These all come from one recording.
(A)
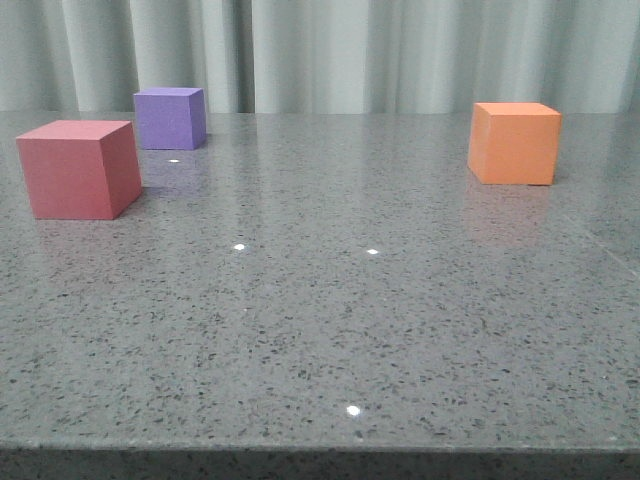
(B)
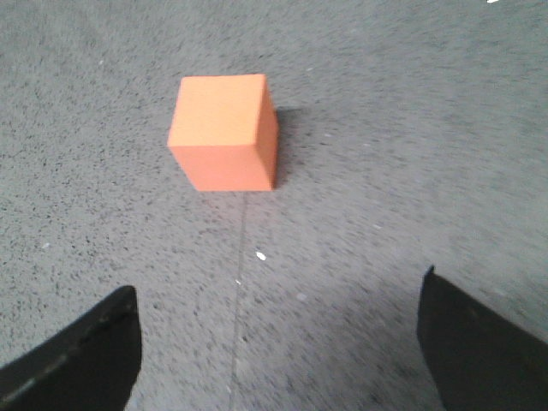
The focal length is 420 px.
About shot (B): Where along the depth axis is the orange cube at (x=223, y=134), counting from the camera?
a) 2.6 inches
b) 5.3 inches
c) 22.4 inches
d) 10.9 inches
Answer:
d)
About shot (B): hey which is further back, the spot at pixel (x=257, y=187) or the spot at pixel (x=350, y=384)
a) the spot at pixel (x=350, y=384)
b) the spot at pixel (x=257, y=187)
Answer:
b)
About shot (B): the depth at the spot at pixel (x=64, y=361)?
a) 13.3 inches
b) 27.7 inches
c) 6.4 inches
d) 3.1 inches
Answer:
d)
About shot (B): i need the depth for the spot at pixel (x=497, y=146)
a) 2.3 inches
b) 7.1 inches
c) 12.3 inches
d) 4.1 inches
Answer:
c)
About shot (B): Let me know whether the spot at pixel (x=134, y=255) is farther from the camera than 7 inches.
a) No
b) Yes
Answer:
b)
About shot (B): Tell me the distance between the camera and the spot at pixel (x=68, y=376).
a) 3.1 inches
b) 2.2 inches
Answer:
a)
